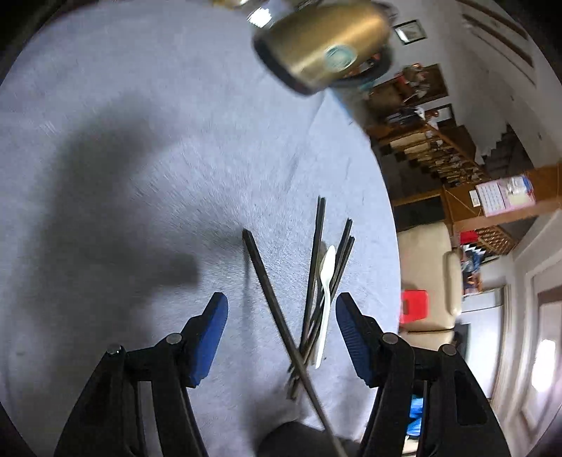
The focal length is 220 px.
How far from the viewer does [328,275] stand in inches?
8.66

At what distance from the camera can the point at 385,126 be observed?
8.507 feet

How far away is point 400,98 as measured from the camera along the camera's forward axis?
344.2 centimetres

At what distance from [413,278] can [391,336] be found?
1935mm

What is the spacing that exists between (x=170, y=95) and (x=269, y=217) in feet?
0.426

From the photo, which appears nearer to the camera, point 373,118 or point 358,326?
point 358,326

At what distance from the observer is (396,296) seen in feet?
1.375

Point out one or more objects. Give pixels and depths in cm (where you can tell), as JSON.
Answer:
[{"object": "grey table cloth", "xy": [141, 176], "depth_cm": 10.4}, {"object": "metal utensil holder", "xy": [299, 439]}, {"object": "white plastic spoon", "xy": [327, 299], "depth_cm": 20.8}]

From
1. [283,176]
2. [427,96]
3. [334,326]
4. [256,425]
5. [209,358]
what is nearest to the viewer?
[209,358]

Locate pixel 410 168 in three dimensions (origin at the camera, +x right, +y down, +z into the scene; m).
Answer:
(2.052, -1.149, 2.807)

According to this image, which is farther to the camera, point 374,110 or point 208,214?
point 374,110

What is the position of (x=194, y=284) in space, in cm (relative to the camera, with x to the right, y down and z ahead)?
(-5.2, 2.6, 12.1)

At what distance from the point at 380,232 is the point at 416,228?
170.3 centimetres

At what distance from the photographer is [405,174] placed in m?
2.658

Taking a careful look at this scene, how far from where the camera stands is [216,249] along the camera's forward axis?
0.136 metres

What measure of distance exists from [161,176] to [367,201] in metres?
0.334

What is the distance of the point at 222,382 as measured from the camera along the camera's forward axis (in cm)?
11.9

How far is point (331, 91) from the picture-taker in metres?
0.363
